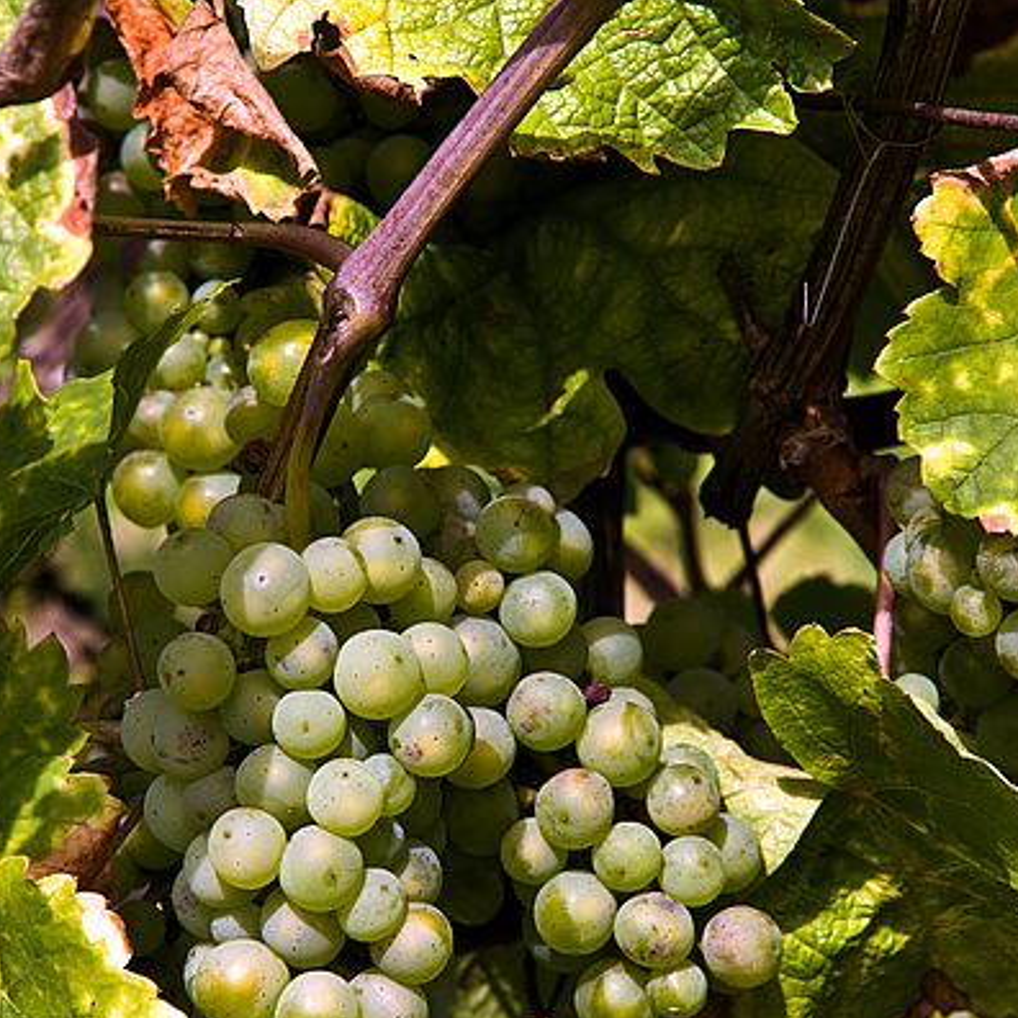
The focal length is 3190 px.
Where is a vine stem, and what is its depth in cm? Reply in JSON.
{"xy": [235, 235], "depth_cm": 48.5}
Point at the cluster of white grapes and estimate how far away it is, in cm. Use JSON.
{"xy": [392, 721], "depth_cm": 49.4}
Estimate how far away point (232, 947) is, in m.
0.488
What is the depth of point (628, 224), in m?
0.539
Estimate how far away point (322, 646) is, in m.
0.487
